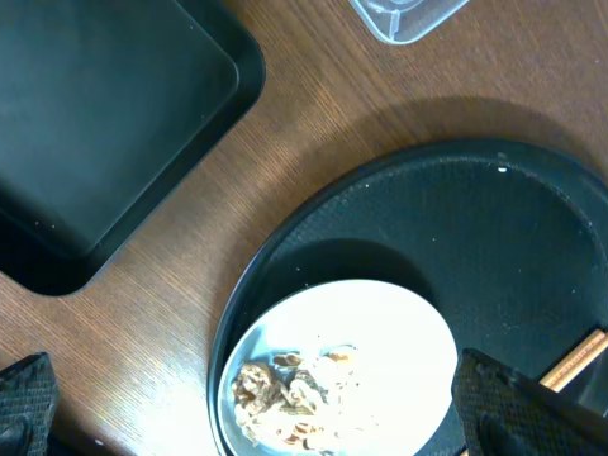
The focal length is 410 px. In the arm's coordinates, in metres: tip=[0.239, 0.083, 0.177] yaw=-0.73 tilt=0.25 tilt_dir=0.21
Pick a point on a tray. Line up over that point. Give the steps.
Tray: pixel (42, 109)
Spot straight below the gripper: (215, 207)
Offset right in the picture ≈ -0.102 m
Offset up in the picture ≈ 0.063 m
Picture right, in the arm's axes = (cos(yaw), sin(yaw)) = (cos(-0.73), sin(-0.73)) = (0.745, -0.667)
Picture up, in the arm's axes = (-sin(yaw), cos(yaw)) = (0.667, 0.745)
Move = offset right * picture right + offset up * picture up = -0.102 * (0.745, -0.667) + 0.063 * (0.667, 0.745) = (-0.034, 0.115) m
Goal = tip + move = (0.239, 0.083) + (-0.034, 0.115) = (0.205, 0.198) m
Length of the move = sqrt((-0.034)^2 + 0.115^2) = 0.120 m
Lined up before moving (within 0.02 m)? 0.120 >= 0.02, so no
